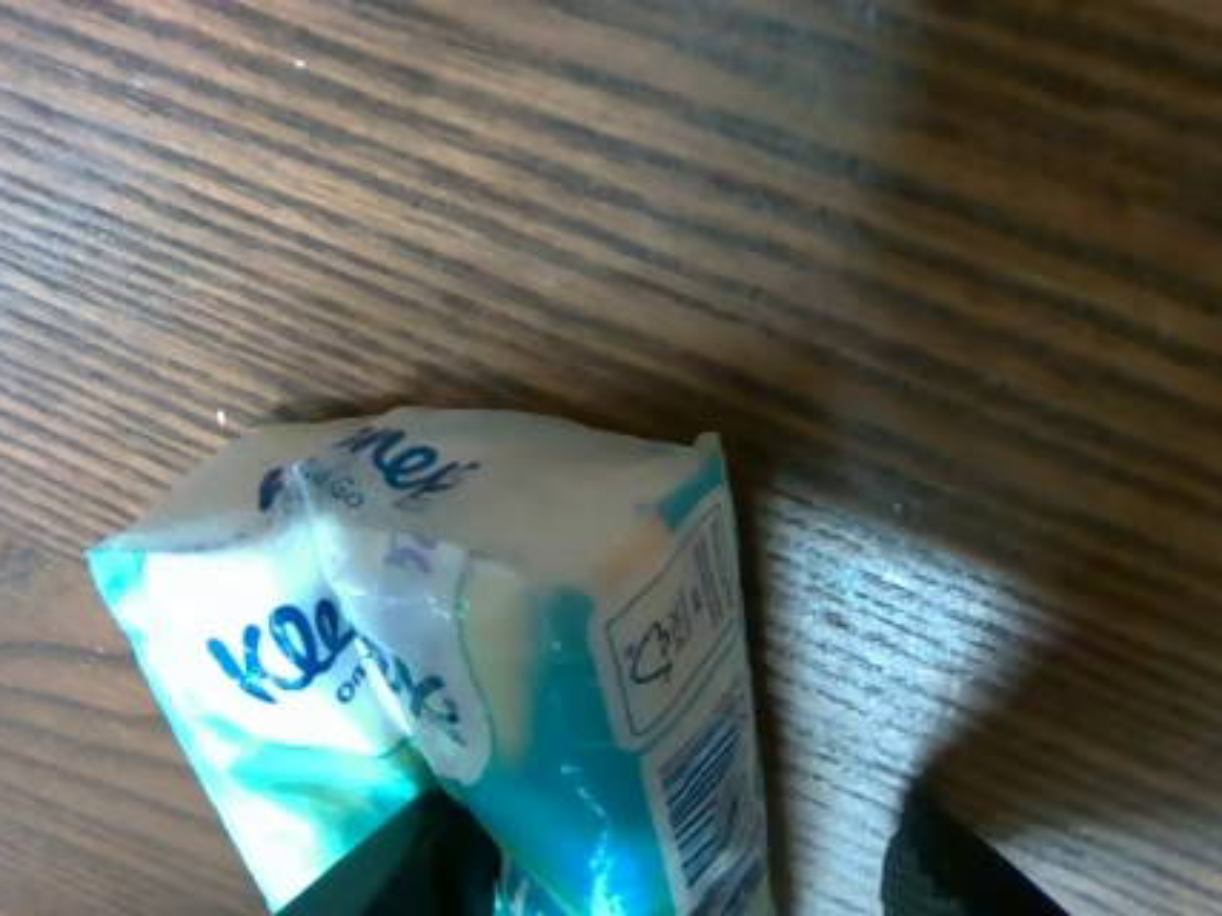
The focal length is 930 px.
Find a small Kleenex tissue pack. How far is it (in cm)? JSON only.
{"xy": [424, 588], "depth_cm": 6.7}
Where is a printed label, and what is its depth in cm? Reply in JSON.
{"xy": [671, 628], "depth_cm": 7.2}
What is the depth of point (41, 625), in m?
0.132
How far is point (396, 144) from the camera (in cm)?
7.6
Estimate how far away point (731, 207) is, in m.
0.069
